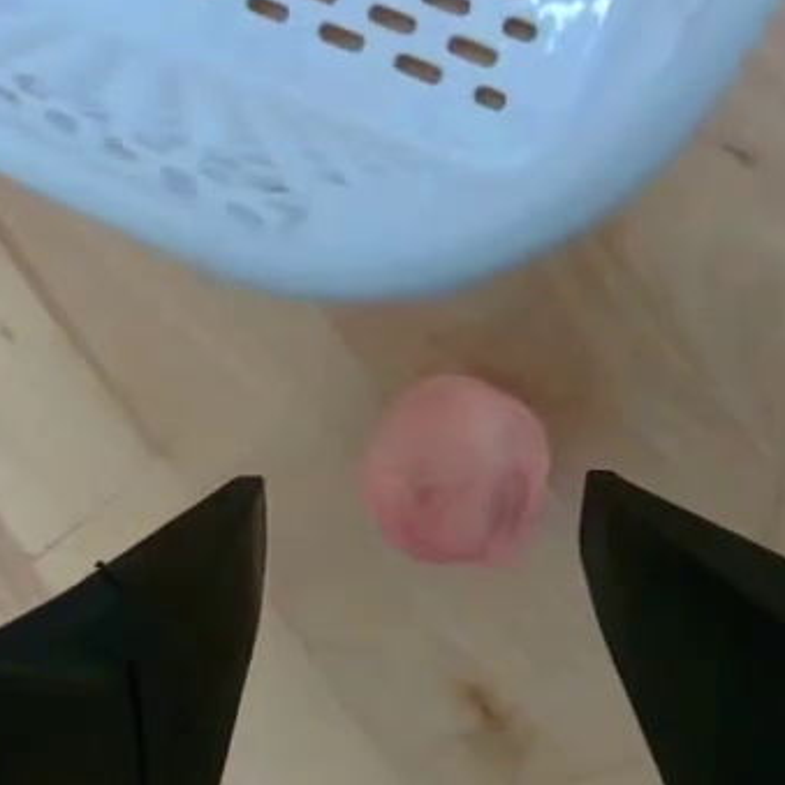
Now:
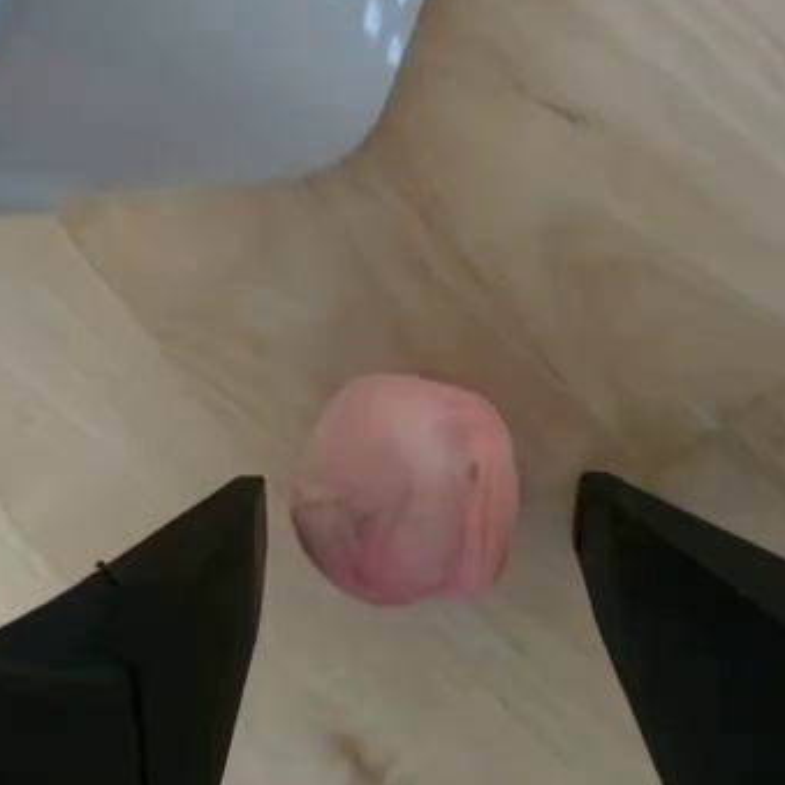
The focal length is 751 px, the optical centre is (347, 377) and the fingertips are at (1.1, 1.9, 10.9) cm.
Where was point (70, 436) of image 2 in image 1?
[241, 403]
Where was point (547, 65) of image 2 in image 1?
[727, 112]
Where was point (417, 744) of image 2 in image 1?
[540, 693]
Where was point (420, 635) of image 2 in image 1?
[545, 591]
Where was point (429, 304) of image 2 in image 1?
[597, 312]
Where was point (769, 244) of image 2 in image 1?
out of view
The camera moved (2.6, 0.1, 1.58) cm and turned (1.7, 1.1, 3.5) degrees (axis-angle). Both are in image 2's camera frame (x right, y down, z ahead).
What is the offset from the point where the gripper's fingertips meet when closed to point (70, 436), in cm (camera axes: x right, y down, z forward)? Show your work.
Match in image 1: (241, 403)
Lens distortion: small
With the camera's turn undone = (241, 403) rotated by (-1.7, -1.1, -3.5) degrees = (229, 432)
Parallax in x = 229 − 70 = 159 px
Pixels from centre = 229 − 347 = -118 px
Depth = (focal length × move right − pixels from centre × move ahead) / parallax = (751 × 2.6 − (-118) × 1.58) / 159 = (1952.6 − (-186.44)) / 159 = 2139.04 / 159 = 13.5 cm
Right of the camera = (x − centre x) × depth / focal length = (70 − 347) × 13.5 / 751 = -5.0 cm
Down from the camera = (y − centre y) × depth / focal length = (436 − 377) × 13.5 / 751 = 1.1 cm
Offset = (right, down, depth) − fingertips = (-5.0, 1.1, 13.5) − (1.1, 1.9, 10.9) = (-6.1, -0.8, 2.6) cm
Between the fingers? no
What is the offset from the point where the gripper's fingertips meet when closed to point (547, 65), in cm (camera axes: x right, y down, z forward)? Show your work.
Match in image 1: (727, 112)
Lens distortion: small
With the camera's turn undone = (727, 112) rotated by (-1.7, -1.1, -3.5) degrees = (689, 117)
Parallax in x = 689 − 547 = 142 px
Pixels from centre = 689 − 347 = 342 px
Depth = (focal length × move right − pixels from centre × move ahead) / parallax = (751 × 2.6 − 342 × 1.58) / 142 = (1952.6 − 540.36) / 142 = 1412.24 / 142 = 9.9 cm
Right of the camera = (x − centre x) × depth / focal length = (547 − 347) × 9.9 / 751 = 2.6 cm
Down from the camera = (y − centre y) × depth / focal length = (65 − 377) × 9.9 / 751 = -4.1 cm
Offset = (right, down, depth) − fingertips = (2.6, -4.1, 9.9) − (1.1, 1.9, 10.9) = (1.5, -6.0, -1.0) cm
Between the fingers? no
